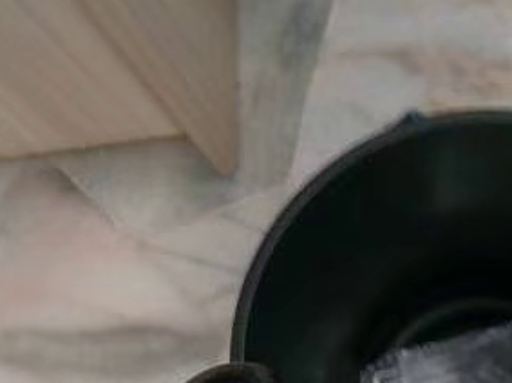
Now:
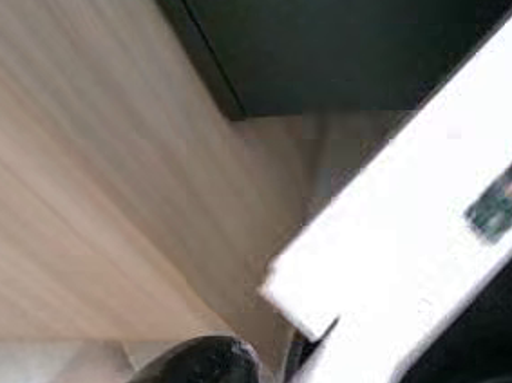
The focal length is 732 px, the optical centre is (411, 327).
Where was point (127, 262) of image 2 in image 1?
[65, 41]
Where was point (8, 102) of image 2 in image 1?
out of view
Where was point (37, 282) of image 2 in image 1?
out of view
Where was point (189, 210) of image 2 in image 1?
out of view
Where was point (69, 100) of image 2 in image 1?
out of view
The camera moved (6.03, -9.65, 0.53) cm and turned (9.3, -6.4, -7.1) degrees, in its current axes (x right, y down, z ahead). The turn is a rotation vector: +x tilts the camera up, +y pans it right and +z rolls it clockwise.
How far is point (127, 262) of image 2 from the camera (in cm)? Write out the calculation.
Match in image 1: (65, 41)
Lens distortion: small
With the camera's turn undone = (65, 41) rotated by (-9.3, 6.4, 7.1) degrees = (202, 148)
Disparity in y = 148 - 262 = -114 px
Pixels from centre = 148 - 327 = -179 px
Depth = (focal length * move down - pixels from centre * move ahead) / disparity = (732 * (-9.65) - (-179) * 0.53) / (-114) = (-7063.8 - (-94.87)) / (-114) = -6968.93 / (-114) = 61.1 cm
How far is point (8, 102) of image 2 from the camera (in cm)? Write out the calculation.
Match in image 1: out of view, so can't triangulate
Estimated depth ≈ 41.5 cm
